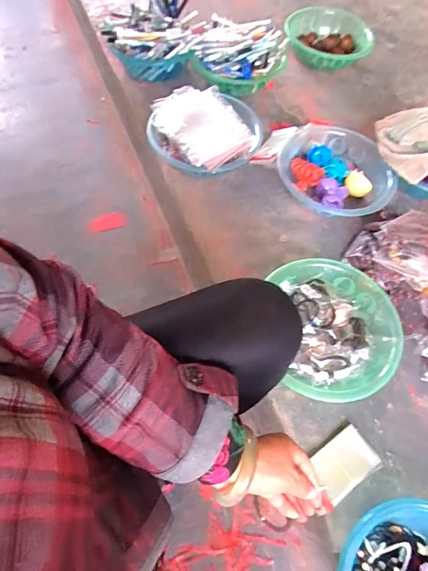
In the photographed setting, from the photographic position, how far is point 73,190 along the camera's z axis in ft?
3.491

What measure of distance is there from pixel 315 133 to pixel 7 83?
3.167 ft

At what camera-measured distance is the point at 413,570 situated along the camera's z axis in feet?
1.660

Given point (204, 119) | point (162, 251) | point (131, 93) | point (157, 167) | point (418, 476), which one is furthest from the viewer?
point (131, 93)

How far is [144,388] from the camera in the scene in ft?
1.095

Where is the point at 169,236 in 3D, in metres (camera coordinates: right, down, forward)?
(-0.112, -0.123, 0.949)

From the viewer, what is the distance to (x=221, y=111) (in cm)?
77.4

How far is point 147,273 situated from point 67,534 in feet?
2.510

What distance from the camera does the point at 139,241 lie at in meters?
0.957

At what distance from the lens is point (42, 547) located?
186 millimetres

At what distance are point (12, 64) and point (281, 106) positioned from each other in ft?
3.300

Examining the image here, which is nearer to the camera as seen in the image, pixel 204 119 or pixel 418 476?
pixel 418 476

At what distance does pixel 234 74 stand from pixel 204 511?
929mm

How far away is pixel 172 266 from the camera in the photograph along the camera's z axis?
939 millimetres

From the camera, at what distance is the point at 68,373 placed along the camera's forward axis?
301mm

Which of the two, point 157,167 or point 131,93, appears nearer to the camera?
point 157,167

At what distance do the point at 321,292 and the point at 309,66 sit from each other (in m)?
0.662

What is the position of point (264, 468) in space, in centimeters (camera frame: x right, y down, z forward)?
(4.8, 17.3, 36.0)

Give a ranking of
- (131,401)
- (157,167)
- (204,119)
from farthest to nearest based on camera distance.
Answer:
(157,167) → (204,119) → (131,401)

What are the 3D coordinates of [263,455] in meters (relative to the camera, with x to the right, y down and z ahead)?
(0.047, 0.163, 0.365)

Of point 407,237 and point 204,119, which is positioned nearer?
point 407,237

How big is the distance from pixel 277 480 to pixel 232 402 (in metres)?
0.087

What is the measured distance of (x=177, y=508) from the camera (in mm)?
689
